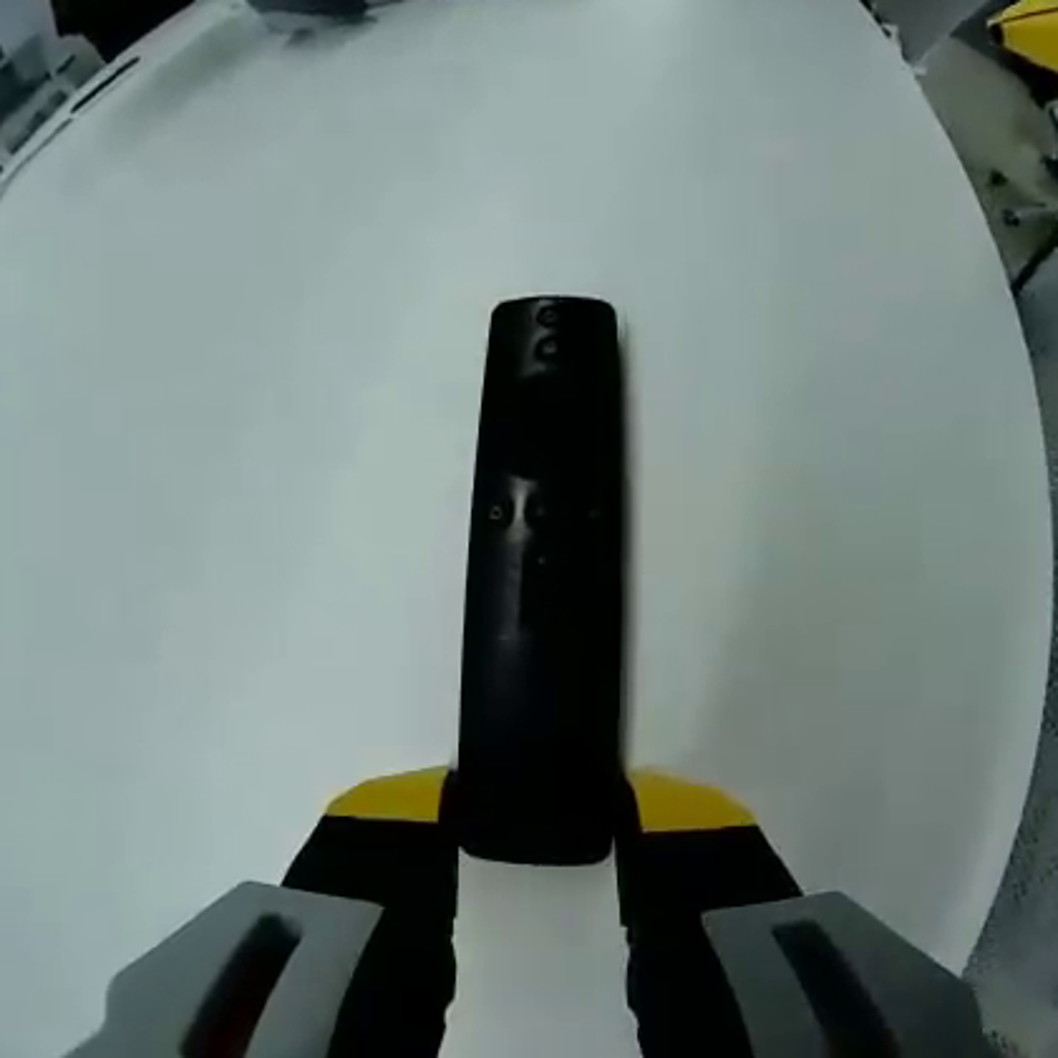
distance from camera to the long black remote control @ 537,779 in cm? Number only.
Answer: 10.5
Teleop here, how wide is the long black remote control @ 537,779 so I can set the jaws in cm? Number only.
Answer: 3.6
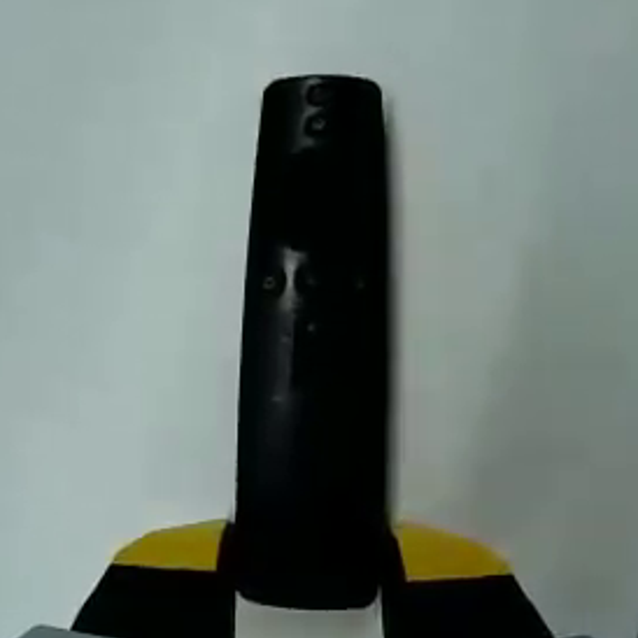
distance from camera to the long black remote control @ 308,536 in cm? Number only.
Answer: 10.4
